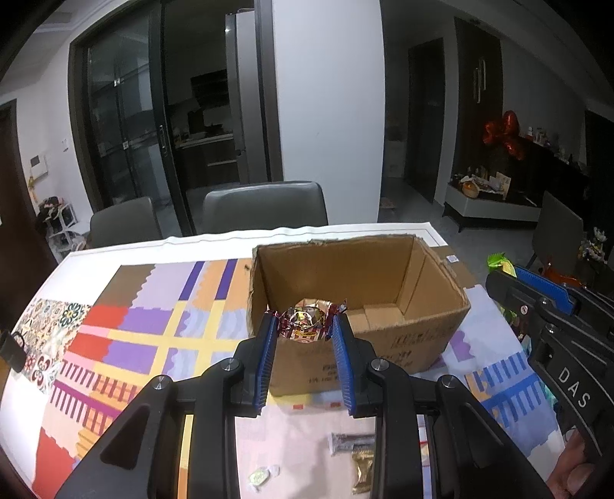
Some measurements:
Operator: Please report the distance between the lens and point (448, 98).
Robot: Around 168.2 centimeters
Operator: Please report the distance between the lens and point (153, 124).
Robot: Around 111.2 centimeters
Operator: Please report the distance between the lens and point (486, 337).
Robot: Around 31.6 centimeters
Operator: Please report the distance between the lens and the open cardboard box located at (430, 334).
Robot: Around 21.4 centimeters
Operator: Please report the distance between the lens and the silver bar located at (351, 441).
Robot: Around 21.3 centimeters
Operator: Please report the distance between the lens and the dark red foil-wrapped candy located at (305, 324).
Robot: Around 11.8 centimeters
